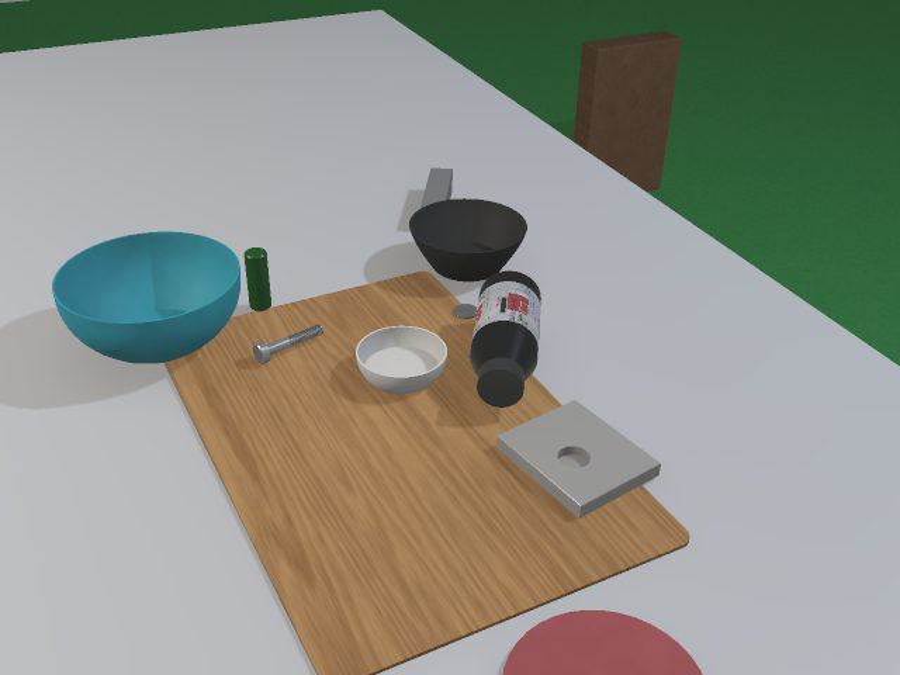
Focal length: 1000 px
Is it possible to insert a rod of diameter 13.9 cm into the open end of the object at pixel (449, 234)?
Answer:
Nope
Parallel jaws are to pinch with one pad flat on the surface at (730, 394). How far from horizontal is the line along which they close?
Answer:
90 deg
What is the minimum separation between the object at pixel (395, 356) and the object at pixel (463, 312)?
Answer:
5.2 cm
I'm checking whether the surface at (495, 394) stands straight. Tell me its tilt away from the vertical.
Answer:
0 deg
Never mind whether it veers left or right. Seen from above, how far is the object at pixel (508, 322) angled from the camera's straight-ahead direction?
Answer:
5 deg
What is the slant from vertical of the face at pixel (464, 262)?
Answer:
25 deg
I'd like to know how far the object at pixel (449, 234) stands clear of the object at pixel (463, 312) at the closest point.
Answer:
2.9 cm
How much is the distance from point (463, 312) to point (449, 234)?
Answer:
10.8 cm
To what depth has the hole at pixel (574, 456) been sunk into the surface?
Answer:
0.7 cm
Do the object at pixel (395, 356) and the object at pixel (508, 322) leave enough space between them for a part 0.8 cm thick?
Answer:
Yep
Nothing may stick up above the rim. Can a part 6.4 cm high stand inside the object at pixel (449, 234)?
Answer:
Nope
